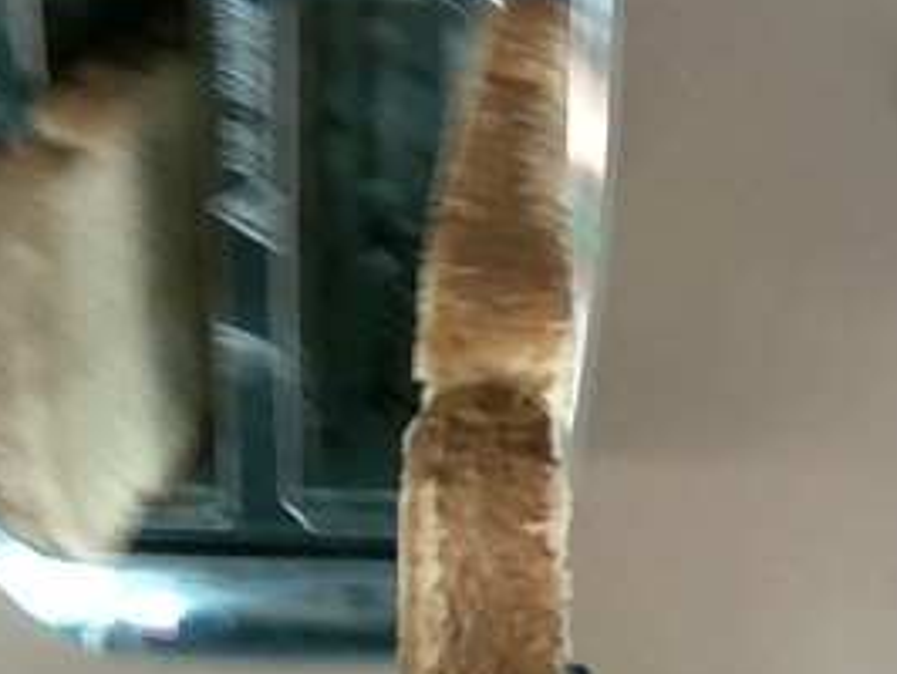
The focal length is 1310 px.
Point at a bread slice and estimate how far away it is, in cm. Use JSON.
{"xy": [75, 240], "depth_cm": 26.7}
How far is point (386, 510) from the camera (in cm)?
33.8
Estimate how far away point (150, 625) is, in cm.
34.3
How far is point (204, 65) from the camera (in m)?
0.277
